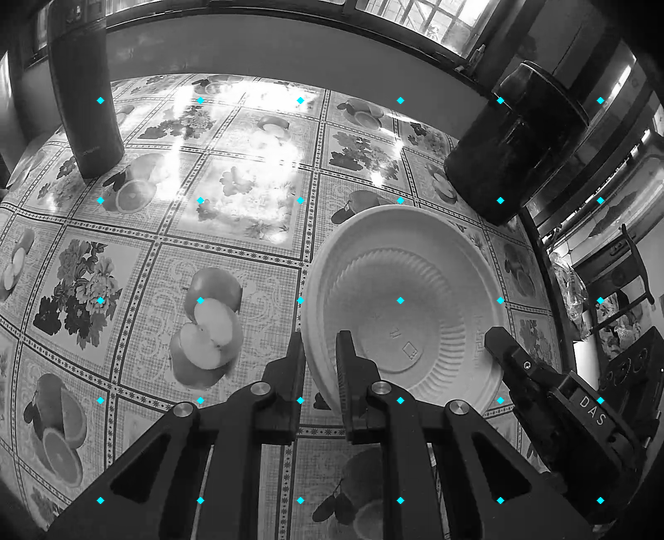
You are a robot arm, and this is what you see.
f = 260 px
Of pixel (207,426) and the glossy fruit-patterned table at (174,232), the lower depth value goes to pixel (207,426).
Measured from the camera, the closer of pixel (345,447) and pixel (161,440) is pixel (161,440).
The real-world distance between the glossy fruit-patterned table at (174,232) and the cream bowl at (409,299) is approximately 7 inches.
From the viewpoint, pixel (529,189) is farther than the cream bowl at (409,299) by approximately 3 inches.
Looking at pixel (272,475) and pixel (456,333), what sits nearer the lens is pixel (272,475).
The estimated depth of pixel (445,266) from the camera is 7 inches.
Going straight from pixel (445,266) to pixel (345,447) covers 6 inches.
